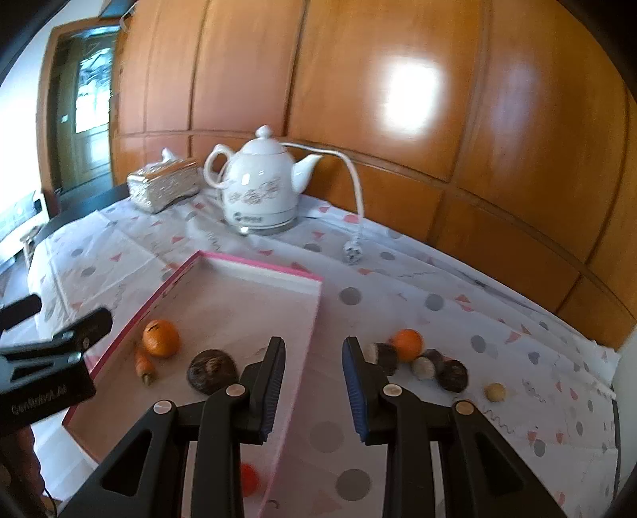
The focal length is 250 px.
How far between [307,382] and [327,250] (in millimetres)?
250

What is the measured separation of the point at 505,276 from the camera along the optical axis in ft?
1.322

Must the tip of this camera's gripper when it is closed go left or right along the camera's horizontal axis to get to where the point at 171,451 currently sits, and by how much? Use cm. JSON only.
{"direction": "left", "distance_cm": 4.2}

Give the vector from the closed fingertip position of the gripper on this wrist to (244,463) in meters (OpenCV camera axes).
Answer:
(-0.056, 0.112, 0.021)

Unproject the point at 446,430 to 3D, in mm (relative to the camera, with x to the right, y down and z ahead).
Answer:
(45, 51, 62)

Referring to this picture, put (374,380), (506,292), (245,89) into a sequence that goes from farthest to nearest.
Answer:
(245,89) → (506,292) → (374,380)

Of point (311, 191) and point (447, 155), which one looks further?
point (311, 191)

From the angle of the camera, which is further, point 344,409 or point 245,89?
point 245,89

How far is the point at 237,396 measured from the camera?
0.073 metres

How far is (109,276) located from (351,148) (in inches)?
19.96

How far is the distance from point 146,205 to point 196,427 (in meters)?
0.576

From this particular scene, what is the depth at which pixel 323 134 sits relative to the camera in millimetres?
457

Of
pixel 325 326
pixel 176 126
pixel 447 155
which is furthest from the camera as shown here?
pixel 176 126

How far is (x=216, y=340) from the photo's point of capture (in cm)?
24.5

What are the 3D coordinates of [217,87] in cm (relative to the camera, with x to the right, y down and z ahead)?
(-26.6, -53.3, 49.1)

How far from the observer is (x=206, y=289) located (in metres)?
0.301

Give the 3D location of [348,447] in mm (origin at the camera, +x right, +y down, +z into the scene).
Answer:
(31, 148, 177)

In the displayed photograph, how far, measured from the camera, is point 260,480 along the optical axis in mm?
140

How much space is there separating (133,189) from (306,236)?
45.1cm

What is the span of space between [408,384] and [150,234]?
0.501 metres

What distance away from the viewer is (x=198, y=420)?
6.4 centimetres

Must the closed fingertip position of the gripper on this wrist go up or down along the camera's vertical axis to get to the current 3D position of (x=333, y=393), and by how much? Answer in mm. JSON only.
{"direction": "down", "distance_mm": 75}

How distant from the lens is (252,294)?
1.013 feet

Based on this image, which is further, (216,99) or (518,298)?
(216,99)

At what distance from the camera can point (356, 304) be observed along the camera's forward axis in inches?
12.76

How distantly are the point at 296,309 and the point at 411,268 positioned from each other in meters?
0.242

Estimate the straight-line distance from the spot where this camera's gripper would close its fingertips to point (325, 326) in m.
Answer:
0.159
